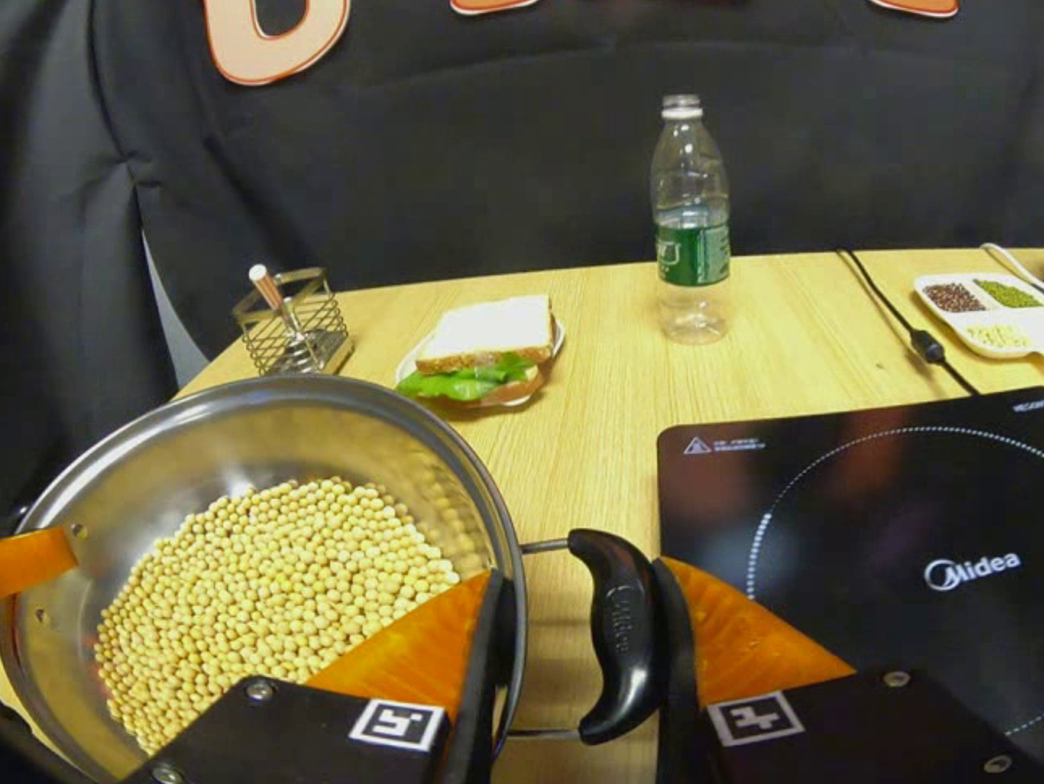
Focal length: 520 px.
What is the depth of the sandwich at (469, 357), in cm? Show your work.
True size ≈ 12.4 cm
Edge pixels: (415, 367), (555, 342)
Apparent size = √((555 − 415)² + (367 − 342)²) = 142 px
Distance from the camera = focal length × true size ÷ apparent size = 520 × 12.4 ÷ 142 = 45.4 cm
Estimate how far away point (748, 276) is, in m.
0.55
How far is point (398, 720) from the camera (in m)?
0.06
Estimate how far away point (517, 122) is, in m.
0.59
